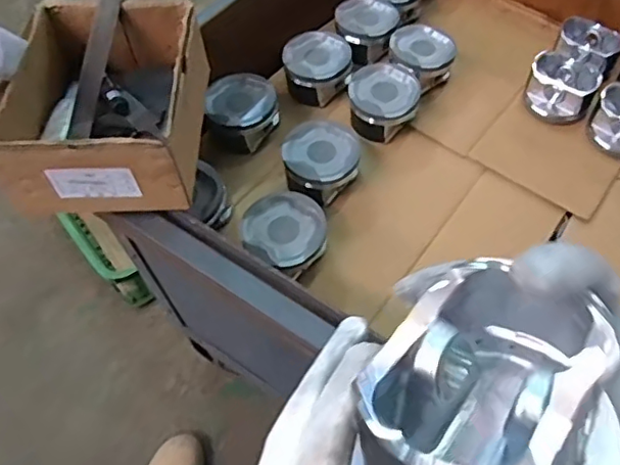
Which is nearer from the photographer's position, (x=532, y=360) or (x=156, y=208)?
(x=532, y=360)

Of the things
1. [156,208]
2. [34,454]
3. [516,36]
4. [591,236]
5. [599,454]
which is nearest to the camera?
[599,454]

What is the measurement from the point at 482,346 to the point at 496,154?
0.546 m

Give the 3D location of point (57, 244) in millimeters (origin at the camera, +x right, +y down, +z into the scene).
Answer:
(-486, 20, 1222)

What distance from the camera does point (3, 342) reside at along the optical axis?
1.177 m

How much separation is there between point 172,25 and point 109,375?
2.586 feet

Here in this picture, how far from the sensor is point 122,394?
1112 millimetres

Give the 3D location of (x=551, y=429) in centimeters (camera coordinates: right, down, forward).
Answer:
(7.5, 6.1, 17.6)

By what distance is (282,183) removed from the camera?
29.07 inches

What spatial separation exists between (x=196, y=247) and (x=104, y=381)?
724mm

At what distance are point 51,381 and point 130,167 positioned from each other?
0.799 metres

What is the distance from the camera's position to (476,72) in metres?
0.814

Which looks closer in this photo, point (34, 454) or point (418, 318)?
point (418, 318)

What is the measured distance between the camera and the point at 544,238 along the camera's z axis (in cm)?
69.5

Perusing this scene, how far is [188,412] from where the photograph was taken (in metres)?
1.147

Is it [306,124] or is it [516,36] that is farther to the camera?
[516,36]

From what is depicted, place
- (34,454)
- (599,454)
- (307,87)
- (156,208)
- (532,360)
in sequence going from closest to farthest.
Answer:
(599,454), (532,360), (156,208), (307,87), (34,454)

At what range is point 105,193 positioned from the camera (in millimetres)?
530

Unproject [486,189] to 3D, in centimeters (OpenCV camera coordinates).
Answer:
(23.2, -5.6, 73.2)

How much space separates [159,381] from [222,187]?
0.581 meters

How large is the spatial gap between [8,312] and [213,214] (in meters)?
0.701

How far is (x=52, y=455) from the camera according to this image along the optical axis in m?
1.058

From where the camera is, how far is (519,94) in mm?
783
